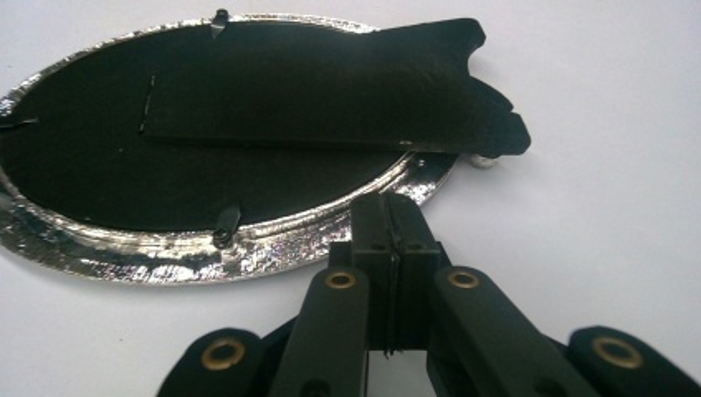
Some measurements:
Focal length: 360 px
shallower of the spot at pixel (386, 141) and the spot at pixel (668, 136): the spot at pixel (386, 141)
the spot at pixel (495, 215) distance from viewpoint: 12 centimetres
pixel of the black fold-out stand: (331, 81)
